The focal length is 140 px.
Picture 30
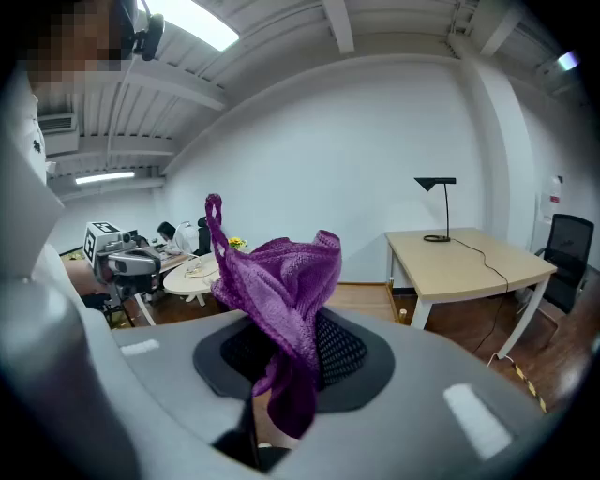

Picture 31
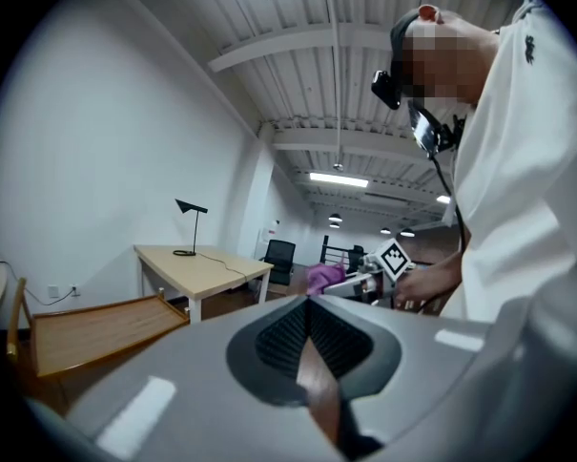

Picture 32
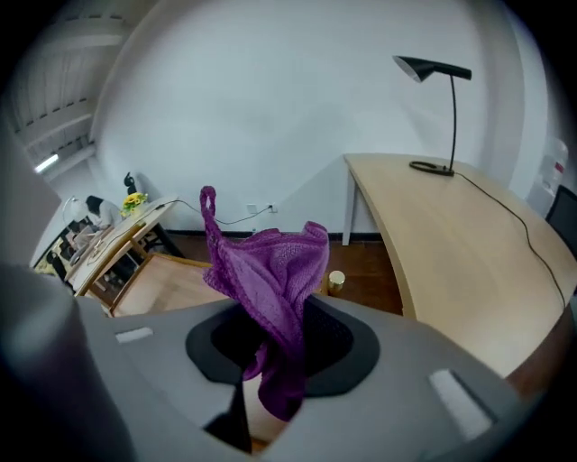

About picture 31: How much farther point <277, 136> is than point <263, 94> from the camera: 0.74 m.
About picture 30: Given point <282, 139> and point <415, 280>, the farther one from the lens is point <282, 139>.
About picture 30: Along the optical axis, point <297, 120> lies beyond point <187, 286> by 0.59 m.
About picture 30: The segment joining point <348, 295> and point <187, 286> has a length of 0.91 m.
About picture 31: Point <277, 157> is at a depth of 3.04 m.
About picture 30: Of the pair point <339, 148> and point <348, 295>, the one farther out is point <339, 148>.
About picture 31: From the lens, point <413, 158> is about 1.61 m away.
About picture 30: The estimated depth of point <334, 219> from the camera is 1.43 m.
